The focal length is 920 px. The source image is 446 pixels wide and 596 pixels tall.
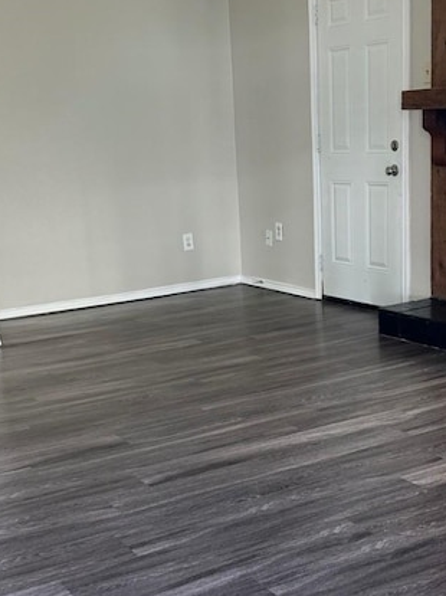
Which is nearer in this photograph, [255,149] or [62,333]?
[62,333]

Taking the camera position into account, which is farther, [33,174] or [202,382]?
[33,174]

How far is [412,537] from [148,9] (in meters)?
5.01

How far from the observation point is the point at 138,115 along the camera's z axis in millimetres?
6753

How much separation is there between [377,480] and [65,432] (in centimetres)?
143

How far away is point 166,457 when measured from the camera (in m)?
3.51

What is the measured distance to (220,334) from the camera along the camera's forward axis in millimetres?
5551

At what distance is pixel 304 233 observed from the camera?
6492mm

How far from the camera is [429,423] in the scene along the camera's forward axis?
12.0ft

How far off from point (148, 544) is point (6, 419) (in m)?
1.58

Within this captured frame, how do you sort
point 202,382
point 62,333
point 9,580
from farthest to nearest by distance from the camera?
1. point 62,333
2. point 202,382
3. point 9,580

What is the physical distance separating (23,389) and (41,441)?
0.86 meters

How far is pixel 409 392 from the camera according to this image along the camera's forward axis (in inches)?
161

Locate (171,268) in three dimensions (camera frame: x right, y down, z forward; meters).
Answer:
(-0.38, -0.22, 7.00)

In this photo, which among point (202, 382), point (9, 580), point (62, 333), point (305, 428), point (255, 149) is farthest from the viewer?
point (255, 149)

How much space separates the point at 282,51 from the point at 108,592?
4774 mm

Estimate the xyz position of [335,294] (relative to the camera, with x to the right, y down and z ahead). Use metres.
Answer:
(0.77, -0.02, 6.27)

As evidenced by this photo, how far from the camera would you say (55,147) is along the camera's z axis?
641cm

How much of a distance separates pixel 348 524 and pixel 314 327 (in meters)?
2.82

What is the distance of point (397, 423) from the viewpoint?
3.69m

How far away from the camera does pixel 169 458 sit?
3.49 metres

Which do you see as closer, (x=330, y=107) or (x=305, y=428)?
(x=305, y=428)

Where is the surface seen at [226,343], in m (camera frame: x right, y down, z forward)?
(0.02, 0.26, 5.31)
